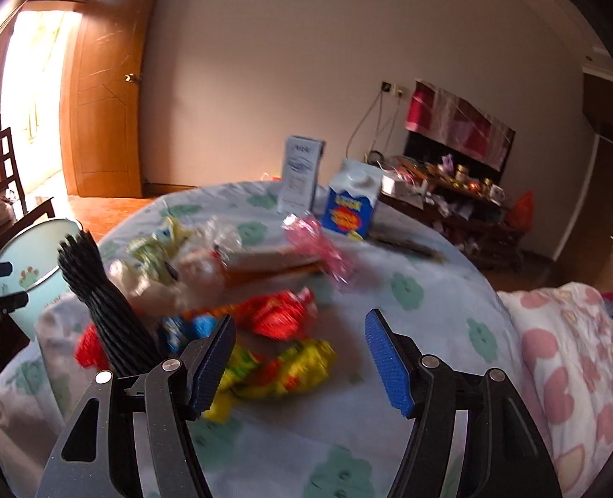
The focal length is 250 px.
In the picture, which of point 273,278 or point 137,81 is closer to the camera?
point 273,278

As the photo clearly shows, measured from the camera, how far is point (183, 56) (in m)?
1.184

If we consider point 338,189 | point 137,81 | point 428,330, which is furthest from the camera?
point 137,81

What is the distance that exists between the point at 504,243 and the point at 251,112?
2.144 m

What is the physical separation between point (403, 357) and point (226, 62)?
6.056 ft

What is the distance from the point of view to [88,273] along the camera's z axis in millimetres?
123

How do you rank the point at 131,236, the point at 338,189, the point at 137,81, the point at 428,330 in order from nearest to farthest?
the point at 428,330 < the point at 131,236 < the point at 338,189 < the point at 137,81

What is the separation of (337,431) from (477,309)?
0.249 metres

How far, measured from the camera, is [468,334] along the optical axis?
0.232m

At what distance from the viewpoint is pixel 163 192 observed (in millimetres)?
1730

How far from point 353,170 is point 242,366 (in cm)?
30.6

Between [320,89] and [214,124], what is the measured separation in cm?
76.1

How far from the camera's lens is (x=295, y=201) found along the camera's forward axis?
1.295 feet

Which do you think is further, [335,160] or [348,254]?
[335,160]

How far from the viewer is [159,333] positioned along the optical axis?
13.9 centimetres

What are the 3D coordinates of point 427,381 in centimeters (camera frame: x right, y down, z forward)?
(4.0, 4.3, 6.5)

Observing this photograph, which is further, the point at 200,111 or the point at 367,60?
the point at 200,111

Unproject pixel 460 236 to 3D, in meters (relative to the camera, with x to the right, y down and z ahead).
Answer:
(1.110, -0.096, 1.536)

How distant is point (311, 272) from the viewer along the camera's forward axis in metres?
0.294

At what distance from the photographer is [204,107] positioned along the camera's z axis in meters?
1.428

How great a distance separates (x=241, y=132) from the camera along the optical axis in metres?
1.553

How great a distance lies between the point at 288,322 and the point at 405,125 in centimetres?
176.4

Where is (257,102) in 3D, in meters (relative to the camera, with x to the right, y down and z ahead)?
(-0.324, -0.992, 1.439)
